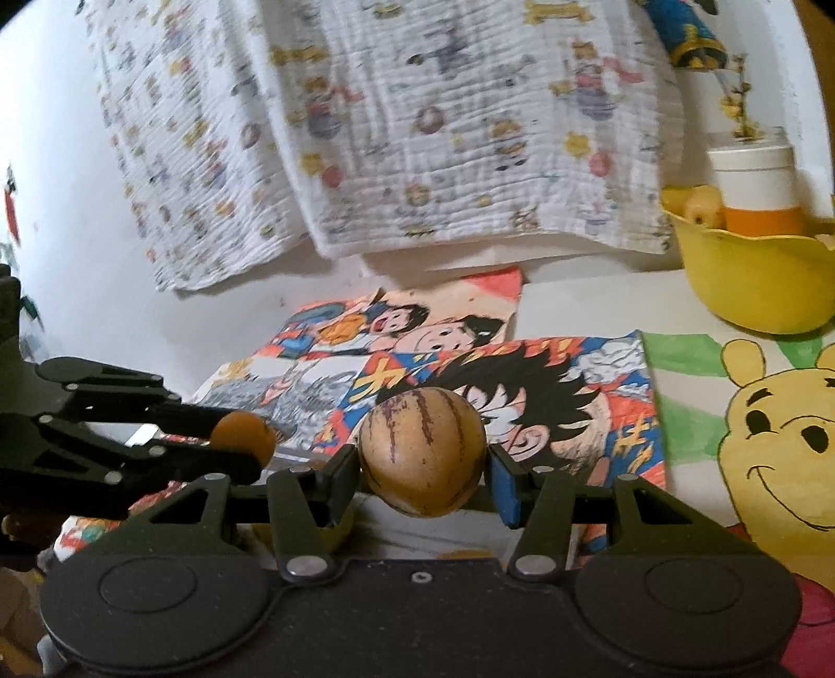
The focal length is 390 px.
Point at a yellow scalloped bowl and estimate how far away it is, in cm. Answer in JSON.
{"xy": [735, 271], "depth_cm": 21.7}
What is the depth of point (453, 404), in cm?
13.9
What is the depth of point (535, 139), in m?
0.349
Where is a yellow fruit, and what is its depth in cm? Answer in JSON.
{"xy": [421, 441], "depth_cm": 12.6}
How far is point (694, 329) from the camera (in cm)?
28.2
